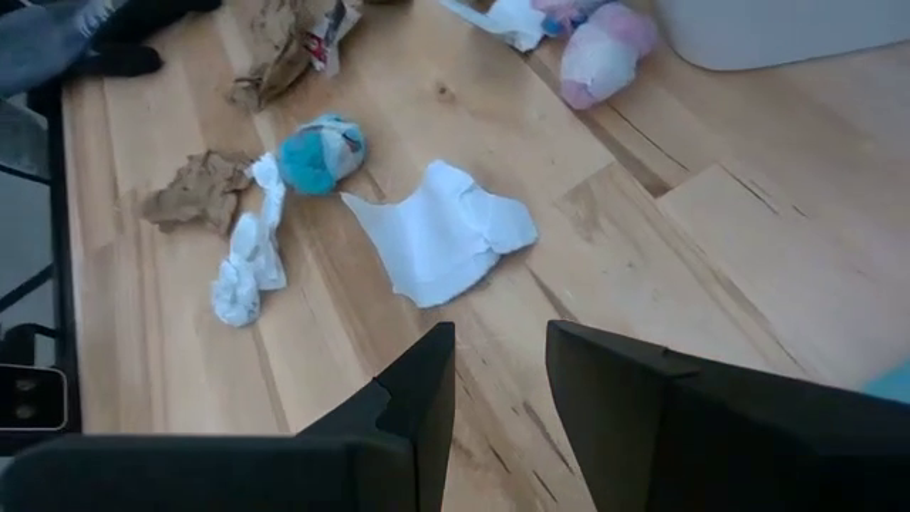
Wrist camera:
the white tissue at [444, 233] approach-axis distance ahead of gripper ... 0.14 m
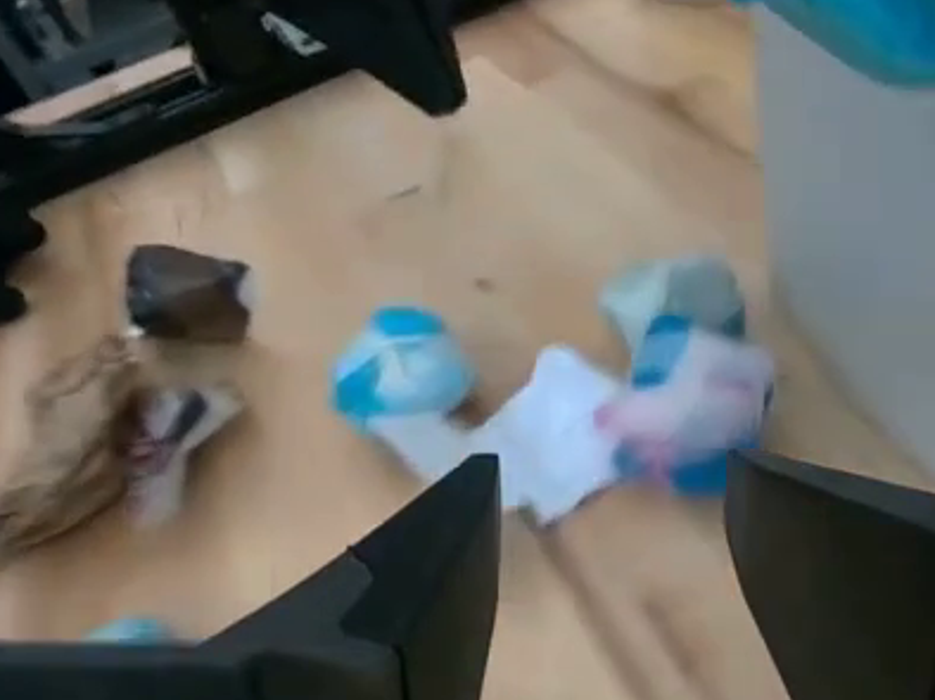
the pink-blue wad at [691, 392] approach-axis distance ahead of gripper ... 0.11 m
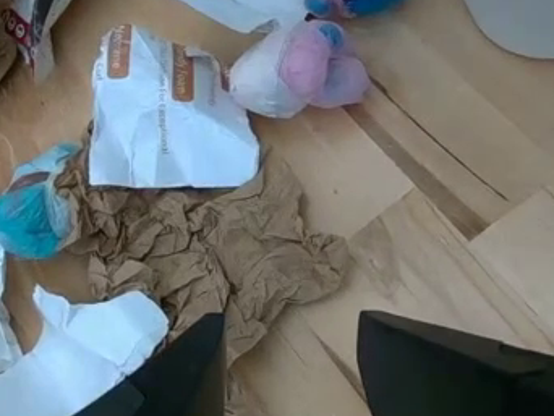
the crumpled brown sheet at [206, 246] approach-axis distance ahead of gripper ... 0.12 m
